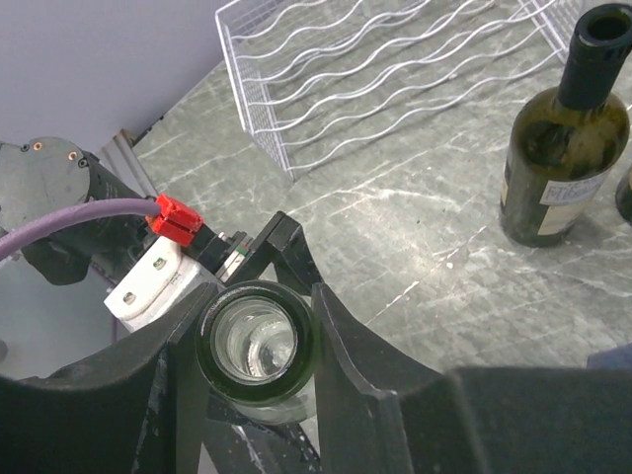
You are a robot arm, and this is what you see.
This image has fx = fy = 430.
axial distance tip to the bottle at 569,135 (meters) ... 0.158
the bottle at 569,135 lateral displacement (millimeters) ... right: 204
